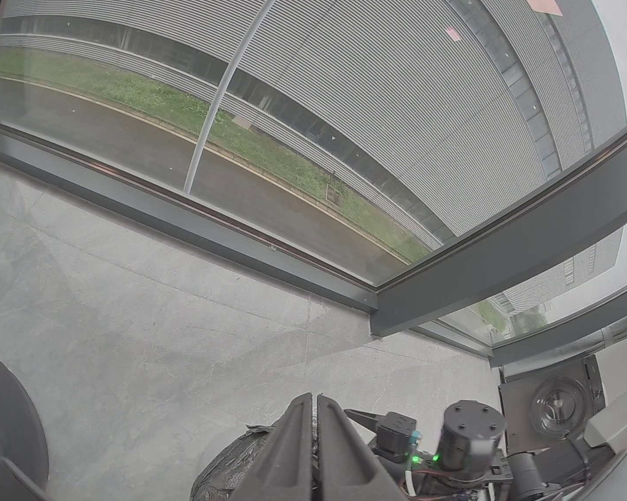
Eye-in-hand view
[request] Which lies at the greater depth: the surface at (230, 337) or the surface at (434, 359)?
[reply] surface at (434, 359)
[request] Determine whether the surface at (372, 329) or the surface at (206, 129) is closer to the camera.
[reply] surface at (206, 129)
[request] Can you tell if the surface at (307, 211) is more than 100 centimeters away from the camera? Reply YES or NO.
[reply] NO.
